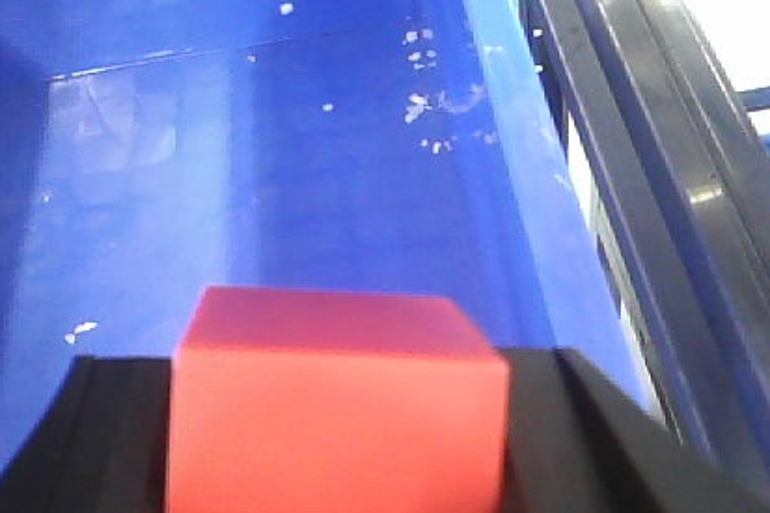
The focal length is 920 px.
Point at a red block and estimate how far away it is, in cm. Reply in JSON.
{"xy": [336, 420], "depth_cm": 9.0}
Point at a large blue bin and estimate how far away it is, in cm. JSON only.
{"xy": [81, 66], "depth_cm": 60.9}
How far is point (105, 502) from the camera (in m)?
0.084
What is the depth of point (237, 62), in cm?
59.8
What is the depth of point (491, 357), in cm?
9.2
